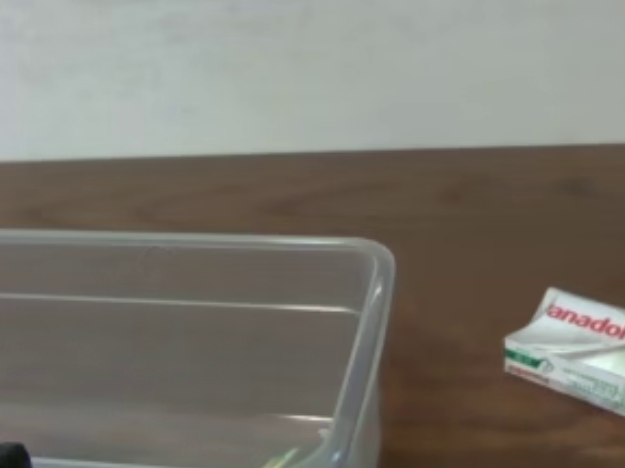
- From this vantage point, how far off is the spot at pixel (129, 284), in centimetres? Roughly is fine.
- Roughly 33 cm.
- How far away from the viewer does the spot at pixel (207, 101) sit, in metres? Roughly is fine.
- 0.61 m from the camera.
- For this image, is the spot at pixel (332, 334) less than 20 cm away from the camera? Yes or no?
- no
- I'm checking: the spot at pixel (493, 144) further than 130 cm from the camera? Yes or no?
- no
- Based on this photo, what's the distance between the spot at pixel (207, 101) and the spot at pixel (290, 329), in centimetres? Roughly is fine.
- Estimated: 33 cm.
